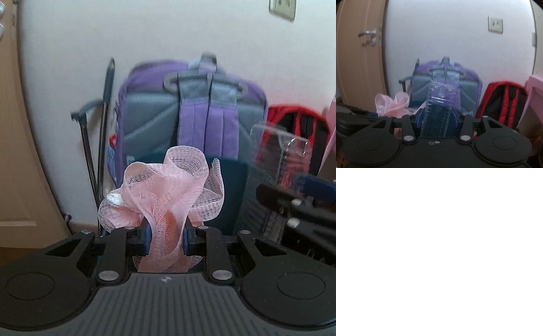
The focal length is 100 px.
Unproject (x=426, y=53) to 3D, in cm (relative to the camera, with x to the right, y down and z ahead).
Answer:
(-6.9, -20.4, 54.0)

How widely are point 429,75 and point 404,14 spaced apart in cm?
48.5

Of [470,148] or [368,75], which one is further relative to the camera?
[368,75]

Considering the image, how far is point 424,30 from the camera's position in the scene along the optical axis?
489 mm

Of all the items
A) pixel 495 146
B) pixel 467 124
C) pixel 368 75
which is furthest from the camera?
pixel 368 75

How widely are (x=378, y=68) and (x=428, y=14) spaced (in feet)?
1.573

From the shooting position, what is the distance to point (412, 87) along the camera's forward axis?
1.411ft

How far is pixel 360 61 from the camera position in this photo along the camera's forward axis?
543 millimetres

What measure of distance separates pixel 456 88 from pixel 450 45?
0.883 feet

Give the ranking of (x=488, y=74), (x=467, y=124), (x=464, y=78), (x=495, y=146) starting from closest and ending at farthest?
(x=495, y=146)
(x=467, y=124)
(x=464, y=78)
(x=488, y=74)

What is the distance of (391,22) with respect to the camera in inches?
20.14

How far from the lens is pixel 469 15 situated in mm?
385

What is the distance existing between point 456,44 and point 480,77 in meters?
0.221

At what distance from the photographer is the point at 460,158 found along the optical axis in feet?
0.132

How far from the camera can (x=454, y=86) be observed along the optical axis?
349mm

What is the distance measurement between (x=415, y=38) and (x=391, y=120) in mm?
561

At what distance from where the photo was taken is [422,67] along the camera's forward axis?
1.275 ft

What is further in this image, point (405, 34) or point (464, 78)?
point (405, 34)

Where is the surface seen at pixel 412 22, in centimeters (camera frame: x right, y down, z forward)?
(-16.3, -40.8, 48.5)

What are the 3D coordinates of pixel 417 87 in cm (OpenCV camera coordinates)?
(-9.0, -0.2, 41.9)

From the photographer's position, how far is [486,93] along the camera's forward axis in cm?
47.0

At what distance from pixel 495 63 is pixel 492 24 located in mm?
219

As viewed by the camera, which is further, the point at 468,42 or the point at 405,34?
the point at 405,34
